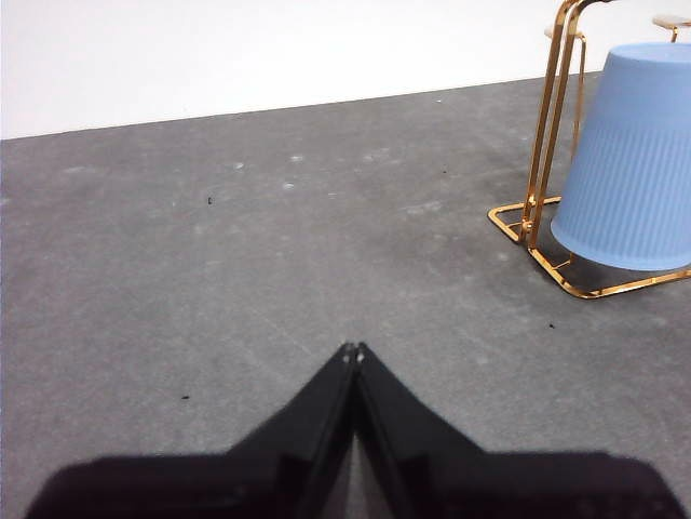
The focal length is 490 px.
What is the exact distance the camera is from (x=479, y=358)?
28.9 centimetres

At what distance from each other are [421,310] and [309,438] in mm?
251

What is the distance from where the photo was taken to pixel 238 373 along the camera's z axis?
292 millimetres

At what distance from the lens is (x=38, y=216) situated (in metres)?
0.48

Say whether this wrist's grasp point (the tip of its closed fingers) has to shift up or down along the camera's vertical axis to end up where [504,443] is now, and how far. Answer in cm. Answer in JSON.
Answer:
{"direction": "down", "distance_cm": 6.3}

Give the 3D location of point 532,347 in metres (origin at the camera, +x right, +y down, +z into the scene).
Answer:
(0.107, 0.052, 0.294)

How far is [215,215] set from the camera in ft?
1.50

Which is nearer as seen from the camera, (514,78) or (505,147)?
(505,147)

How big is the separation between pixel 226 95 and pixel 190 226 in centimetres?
33.8

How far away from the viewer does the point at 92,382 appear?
0.29 meters

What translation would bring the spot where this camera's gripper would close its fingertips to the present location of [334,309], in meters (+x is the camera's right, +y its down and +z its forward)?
(-0.013, 0.007, 0.202)

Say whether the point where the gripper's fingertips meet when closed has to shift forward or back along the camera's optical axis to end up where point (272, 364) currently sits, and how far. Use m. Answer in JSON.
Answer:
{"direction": "forward", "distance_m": 0.163}

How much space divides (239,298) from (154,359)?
0.230ft

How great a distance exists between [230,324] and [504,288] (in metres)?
0.19

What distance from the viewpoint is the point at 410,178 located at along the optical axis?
49.8 centimetres

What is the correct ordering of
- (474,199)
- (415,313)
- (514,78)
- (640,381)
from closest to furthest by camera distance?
(640,381) → (415,313) → (474,199) → (514,78)

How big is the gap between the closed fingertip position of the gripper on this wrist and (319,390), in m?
0.03

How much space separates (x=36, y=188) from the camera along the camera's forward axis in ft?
1.77

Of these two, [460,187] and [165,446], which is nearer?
[165,446]

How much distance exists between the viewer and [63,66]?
654 millimetres

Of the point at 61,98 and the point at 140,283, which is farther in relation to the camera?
the point at 61,98

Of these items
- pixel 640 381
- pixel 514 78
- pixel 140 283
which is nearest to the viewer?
pixel 640 381

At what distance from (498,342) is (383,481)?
230mm

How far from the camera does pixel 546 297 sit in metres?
0.33

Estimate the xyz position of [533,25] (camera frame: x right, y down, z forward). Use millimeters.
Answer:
(264, -344, 722)

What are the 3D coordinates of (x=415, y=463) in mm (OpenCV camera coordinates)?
(8, 27, 64)

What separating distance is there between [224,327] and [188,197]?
8.45 inches
